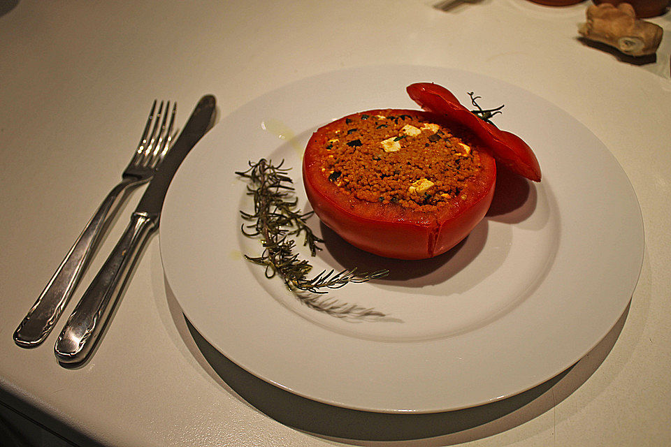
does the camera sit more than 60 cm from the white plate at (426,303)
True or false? false
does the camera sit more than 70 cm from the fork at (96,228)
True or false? false
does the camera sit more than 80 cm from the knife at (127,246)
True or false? false
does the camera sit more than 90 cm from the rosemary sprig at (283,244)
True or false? false
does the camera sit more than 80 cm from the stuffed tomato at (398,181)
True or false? false
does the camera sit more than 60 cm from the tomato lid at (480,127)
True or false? false
